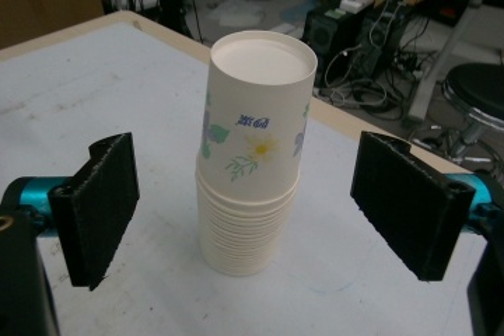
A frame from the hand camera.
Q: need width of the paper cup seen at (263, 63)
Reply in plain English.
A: The true width of the paper cup seen at (263, 63) is 52 mm.
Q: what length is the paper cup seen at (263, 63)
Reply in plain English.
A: Lengthwise, the paper cup seen at (263, 63) comes in at around 98 mm.
